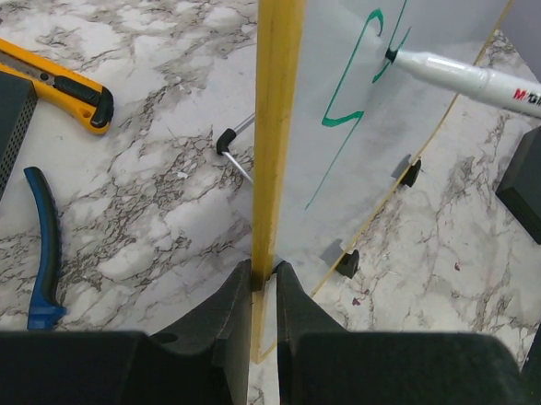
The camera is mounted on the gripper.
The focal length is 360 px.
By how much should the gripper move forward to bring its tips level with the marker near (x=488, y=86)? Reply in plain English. Measured along the approach axis, the fingertips are short of the marker near (x=488, y=86) by 22 mm.
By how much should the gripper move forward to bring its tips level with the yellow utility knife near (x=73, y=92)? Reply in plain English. Measured along the approach axis, the fingertips are short of the yellow utility knife near (x=73, y=92) by 165 mm.
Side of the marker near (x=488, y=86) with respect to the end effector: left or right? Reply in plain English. Aligning the TCP with the marker near (x=488, y=86) requires a shift to the right.
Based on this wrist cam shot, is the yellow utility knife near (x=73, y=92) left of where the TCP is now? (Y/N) Y
